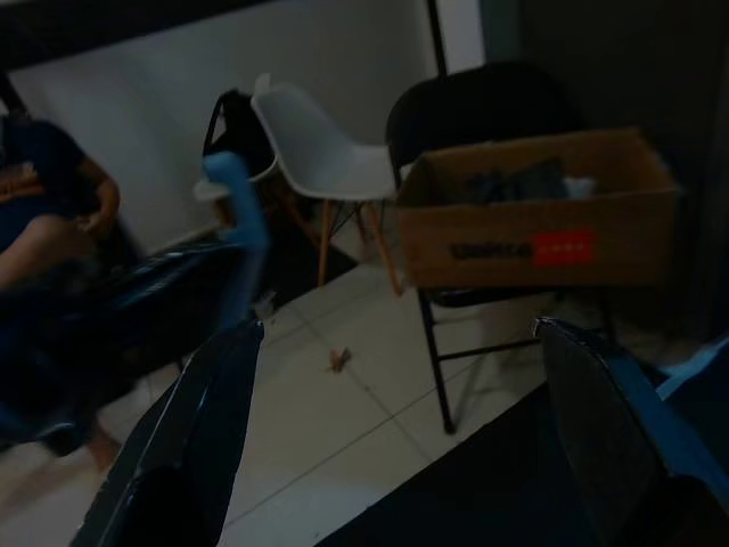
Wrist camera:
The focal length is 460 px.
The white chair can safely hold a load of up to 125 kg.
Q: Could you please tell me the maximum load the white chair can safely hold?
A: The white chair can safely hold up to 125 kg.
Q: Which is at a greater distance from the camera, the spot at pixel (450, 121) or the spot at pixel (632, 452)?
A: the spot at pixel (450, 121)
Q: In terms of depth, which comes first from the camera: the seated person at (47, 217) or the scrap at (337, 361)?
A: the seated person
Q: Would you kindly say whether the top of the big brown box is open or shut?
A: The top of the box is open.
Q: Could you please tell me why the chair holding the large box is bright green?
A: It isn't green; it's black
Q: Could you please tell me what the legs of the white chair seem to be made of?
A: Wood, by the look of it
